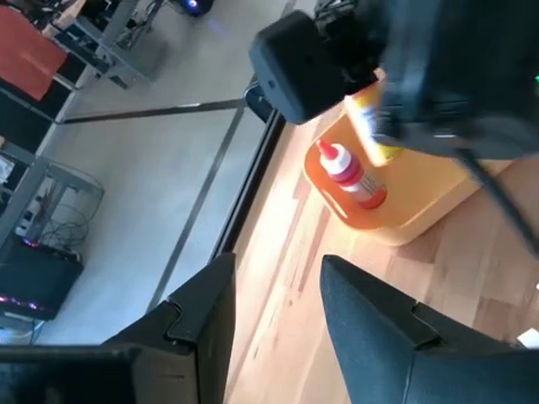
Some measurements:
How far is it from the fingertips to the pointed red cap near (329, 150) (metres)? Round it. Return JSON. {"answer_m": 0.28}
